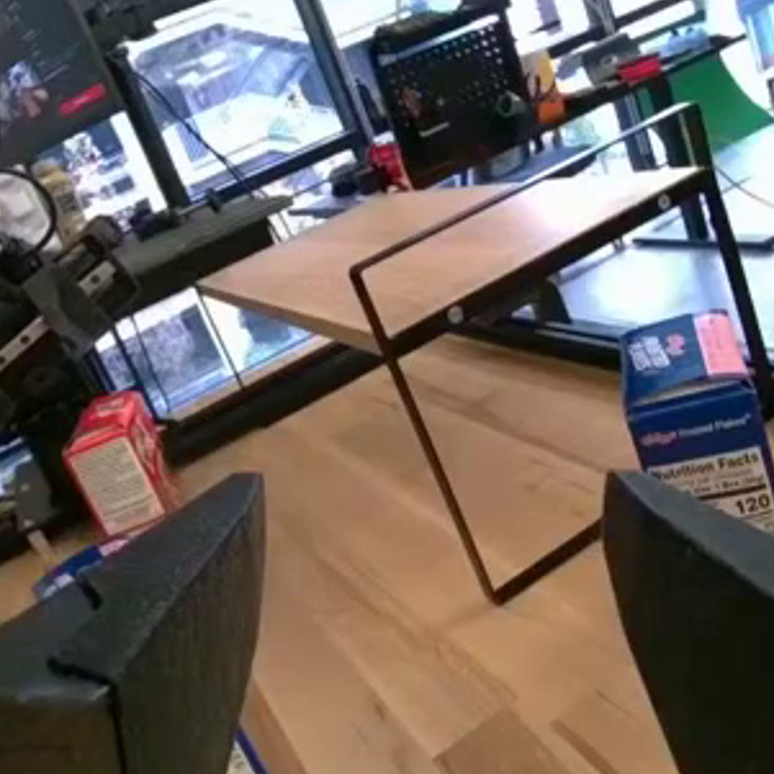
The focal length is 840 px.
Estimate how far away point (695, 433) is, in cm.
27.2
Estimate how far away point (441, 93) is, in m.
2.357
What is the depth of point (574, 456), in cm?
51.3
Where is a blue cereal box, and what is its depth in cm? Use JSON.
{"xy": [695, 423], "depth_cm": 27.2}
